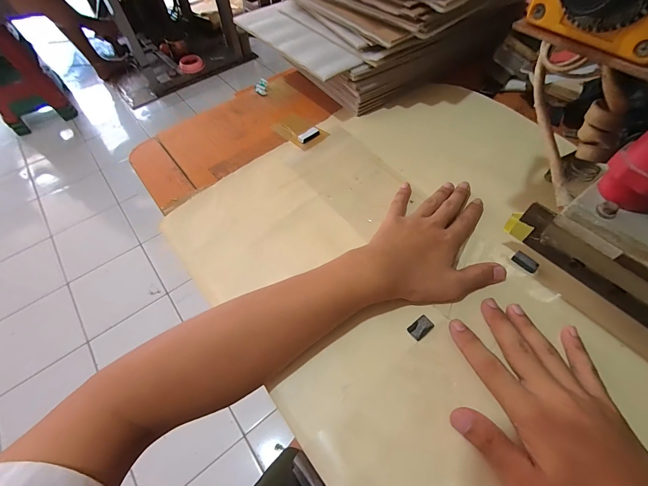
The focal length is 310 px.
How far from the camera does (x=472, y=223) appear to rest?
339 mm

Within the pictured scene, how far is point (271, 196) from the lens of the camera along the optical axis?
387 millimetres

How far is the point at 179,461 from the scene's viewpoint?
94.8cm

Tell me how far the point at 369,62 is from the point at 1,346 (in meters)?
1.77

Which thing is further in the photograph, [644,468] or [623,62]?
[644,468]

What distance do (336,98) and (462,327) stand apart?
0.40 metres

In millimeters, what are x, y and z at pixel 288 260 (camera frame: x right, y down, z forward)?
(-38, 19, 335)

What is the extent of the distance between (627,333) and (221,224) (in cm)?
40.9

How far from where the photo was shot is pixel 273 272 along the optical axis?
332 millimetres

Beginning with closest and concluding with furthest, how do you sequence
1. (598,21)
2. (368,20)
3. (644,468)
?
(598,21) → (644,468) → (368,20)

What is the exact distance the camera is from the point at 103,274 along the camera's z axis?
4.682 feet

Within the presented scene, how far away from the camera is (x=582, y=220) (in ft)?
0.69

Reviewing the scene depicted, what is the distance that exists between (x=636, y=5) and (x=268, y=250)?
313mm

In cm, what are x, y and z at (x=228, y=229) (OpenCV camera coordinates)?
(-11.1, -1.5, 36.2)

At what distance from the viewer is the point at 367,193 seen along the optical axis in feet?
1.26

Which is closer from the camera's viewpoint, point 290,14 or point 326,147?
point 326,147

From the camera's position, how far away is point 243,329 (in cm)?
24.1

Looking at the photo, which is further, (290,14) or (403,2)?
(290,14)

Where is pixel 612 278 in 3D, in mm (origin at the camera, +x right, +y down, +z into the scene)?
(199, 24, 214)

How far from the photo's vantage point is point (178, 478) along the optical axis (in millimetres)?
930

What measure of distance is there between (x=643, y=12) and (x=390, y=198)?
9.66 inches

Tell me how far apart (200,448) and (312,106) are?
1.05 metres

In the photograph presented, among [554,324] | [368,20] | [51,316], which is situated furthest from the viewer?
[51,316]
